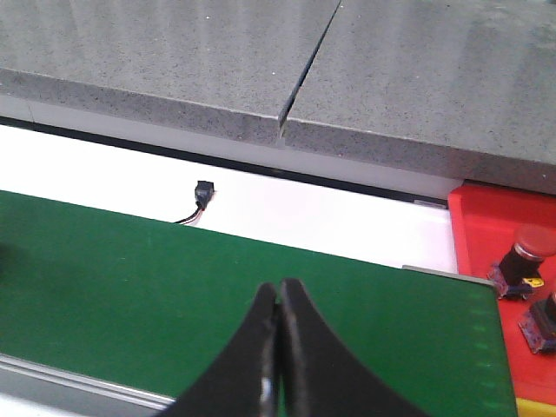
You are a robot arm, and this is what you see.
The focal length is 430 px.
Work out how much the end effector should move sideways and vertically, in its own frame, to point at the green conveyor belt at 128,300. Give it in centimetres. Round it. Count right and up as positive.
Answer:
-12, -12
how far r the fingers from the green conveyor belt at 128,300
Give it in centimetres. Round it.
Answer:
25
